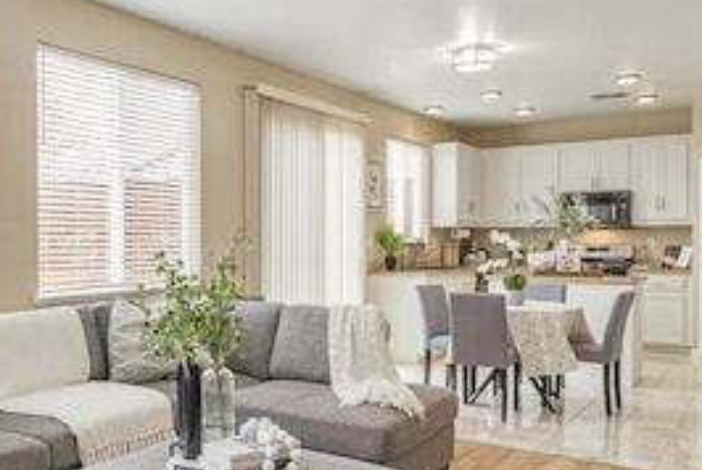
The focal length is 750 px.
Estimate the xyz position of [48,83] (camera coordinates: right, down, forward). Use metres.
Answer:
(-1.81, -0.91, 4.23)

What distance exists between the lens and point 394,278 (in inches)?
309

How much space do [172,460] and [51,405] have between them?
3.96 feet

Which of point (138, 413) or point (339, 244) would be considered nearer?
point (138, 413)

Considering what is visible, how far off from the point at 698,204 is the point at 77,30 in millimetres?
6834

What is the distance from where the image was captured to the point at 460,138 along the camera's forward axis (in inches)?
410

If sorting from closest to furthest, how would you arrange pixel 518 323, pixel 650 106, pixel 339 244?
1. pixel 518 323
2. pixel 339 244
3. pixel 650 106

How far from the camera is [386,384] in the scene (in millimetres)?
3838

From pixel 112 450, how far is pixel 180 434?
922 millimetres

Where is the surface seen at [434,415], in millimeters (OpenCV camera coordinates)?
(383, 905, 3833)

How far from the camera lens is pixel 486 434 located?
4.98 metres

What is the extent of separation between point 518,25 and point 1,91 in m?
3.50

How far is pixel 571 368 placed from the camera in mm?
5449

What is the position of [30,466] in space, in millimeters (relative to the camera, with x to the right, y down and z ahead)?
(-1276, 917, 2772)

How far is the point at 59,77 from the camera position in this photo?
14.1ft

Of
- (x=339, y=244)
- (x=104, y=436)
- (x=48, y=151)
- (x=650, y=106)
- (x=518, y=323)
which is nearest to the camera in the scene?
(x=104, y=436)

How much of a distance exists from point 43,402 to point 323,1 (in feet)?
9.65

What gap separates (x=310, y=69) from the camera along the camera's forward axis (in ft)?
21.7

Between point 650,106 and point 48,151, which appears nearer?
point 48,151

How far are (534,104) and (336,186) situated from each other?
2662 millimetres

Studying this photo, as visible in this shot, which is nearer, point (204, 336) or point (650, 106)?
point (204, 336)

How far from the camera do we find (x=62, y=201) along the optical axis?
4302 mm

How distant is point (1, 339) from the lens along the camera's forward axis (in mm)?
3404
